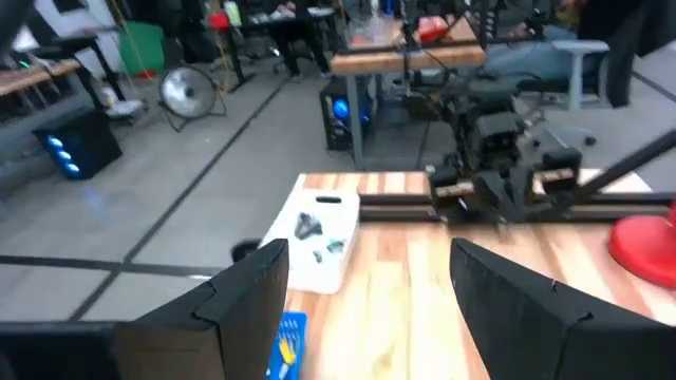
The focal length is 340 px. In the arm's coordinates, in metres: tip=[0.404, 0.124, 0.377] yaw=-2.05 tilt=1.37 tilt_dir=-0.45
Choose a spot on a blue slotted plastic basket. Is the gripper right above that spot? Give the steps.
Blue slotted plastic basket: pixel (294, 320)
Going straight down, the gripper lands: below the image
Gap right in the image: about -0.125 m
Gap up in the image: about 0.237 m
Image right, in the arm's axes = (cos(yaw), sin(yaw)) = (cos(-2.05), sin(-2.05)) = (-0.461, -0.887)
Image up, in the arm's axes = (-sin(yaw), cos(yaw)) = (0.887, -0.461)
Move = gap right * image right + gap up * image up = -0.125 * (-0.461, -0.887) + 0.237 * (0.887, -0.461) = (0.268, 0.002) m
New position = tip + move = (0.404, 0.124) + (0.268, 0.002) = (0.672, 0.126) m
Length of the move = sqrt(0.268^2 + 0.002^2) = 0.268 m
Lined up (within 0.02 m)? 0.268 >= 0.02, so no
